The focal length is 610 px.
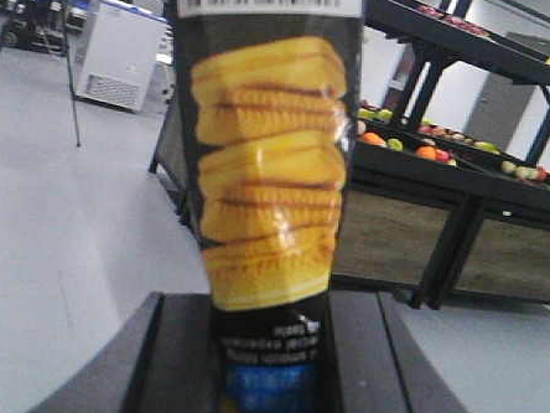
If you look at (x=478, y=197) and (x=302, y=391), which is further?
(x=478, y=197)

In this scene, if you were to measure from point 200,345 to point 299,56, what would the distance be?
0.048 metres

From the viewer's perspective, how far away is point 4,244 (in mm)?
2053

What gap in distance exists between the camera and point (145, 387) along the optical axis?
0.294ft

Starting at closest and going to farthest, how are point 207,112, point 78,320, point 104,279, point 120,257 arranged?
point 207,112, point 78,320, point 104,279, point 120,257

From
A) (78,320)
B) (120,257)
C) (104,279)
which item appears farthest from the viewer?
(120,257)

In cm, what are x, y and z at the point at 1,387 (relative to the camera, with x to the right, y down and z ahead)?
(-64.0, 42.3, 146.3)

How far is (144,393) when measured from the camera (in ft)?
0.290

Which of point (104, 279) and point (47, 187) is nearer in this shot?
point (104, 279)

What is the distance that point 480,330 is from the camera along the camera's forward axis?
2.692 metres

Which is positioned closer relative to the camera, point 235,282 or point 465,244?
point 235,282

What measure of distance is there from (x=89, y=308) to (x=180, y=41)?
191.3cm

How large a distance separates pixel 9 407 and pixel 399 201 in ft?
5.073

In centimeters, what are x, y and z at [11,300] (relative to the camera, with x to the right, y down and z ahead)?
(-75.9, 27.1, 178.5)

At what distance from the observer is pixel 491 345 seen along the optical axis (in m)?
2.600

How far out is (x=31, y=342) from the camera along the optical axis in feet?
5.406

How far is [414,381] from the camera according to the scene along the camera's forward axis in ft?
0.286

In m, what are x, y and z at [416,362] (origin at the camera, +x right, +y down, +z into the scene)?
(0.021, 0.023, 0.092)

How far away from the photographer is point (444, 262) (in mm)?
2640

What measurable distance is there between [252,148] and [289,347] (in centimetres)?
3.2

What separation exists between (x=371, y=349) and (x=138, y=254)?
2.284 m

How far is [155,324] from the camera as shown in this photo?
102 mm

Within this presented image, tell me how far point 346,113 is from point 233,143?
1.7 cm
